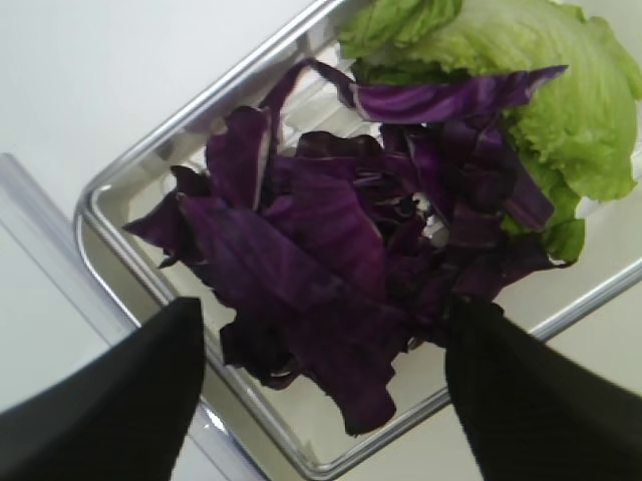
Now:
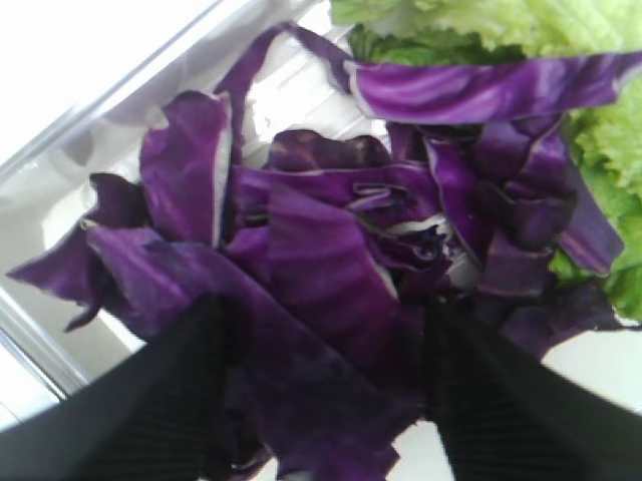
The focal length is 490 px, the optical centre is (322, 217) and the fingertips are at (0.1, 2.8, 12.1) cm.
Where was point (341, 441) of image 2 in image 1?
[346, 343]
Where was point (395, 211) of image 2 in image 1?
[387, 190]
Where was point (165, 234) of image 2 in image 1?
[227, 201]
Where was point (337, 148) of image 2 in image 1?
[345, 144]
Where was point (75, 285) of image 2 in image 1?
[165, 236]
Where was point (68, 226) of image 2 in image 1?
[159, 200]
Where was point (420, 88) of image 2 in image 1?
[401, 100]
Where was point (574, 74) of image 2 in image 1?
[501, 86]
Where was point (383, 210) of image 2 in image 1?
[378, 188]
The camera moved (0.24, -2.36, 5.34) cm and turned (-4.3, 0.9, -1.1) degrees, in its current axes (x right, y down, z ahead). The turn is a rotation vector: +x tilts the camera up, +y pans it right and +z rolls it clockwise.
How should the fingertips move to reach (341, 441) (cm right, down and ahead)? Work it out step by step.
Match in image 1: (346, 343)
Lens distortion: small
Corrected for the turn = (346, 343) rotated by (4.3, -0.9, 1.1) degrees = (336, 305)
Parallax in y = 305 − 441 = -136 px
Pixels from centre = 305 − 217 = 88 px
Depth = (focal length × move down − pixels from centre × move ahead) ÷ parallax = (490 × (-2.36) − 88 × 5.34) ÷ (-136) = (-1156.4 − 469.92) ÷ (-136) = -1626.32 ÷ (-136) = 12.0 cm
Right of the camera = (x − centre x) × depth ÷ focal length = (341 − 322) × 12.0 ÷ 490 = 0.5 cm
Down from the camera = (y − centre y) × depth ÷ focal length = (441 − 217) × 12.0 ÷ 490 = 5.5 cm
Offset = (right, down, depth) − fingertips = (0.5, 5.5, 12.0) − (0.1, 2.8, 12.1) = (0.4, 2.7, -0.1) cm
Would the fingertips close on that exact spot? no
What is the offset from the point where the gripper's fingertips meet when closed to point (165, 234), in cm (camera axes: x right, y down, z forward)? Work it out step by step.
Match in image 1: (227, 201)
Lens distortion: small
Corrected for the turn = (227, 201) rotated by (4.3, -0.9, 1.1) degrees = (219, 162)
Parallax in y = 162 − 234 = -72 px
Pixels from centre = 162 − 217 = -55 px
Depth = (focal length × move down − pixels from centre × move ahead) ÷ parallax = (490 × (-2.36) − (-55) × 5.34) ÷ (-72) = (-1156.4 − (-293.7)) ÷ (-72) = -862.7 ÷ (-72) = 12.0 cm
Right of the camera = (x − centre x) × depth ÷ focal length = (165 − 322) × 12.0 ÷ 490 = -3.8 cm
Down from the camera = (y − centre y) × depth ÷ focal length = (234 − 217) × 12.0 ÷ 490 = 0.4 cm
Offset = (right, down, depth) − fingertips = (-3.8, 0.4, 12.0) − (0.1, 2.8, 12.1) = (-3.9, -2.4, -0.1) cm
Would the fingertips close on that exact spot? no
